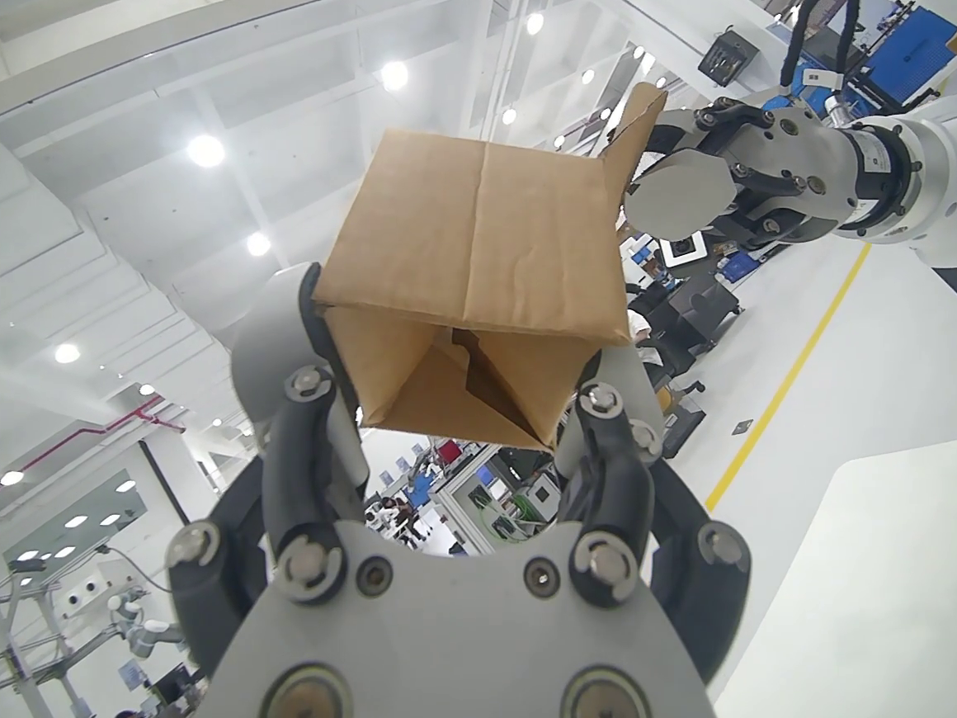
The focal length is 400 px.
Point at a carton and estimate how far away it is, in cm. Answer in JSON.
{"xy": [476, 257], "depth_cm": 11.4}
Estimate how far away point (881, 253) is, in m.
2.205
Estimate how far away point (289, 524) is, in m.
0.068
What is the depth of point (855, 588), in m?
0.342
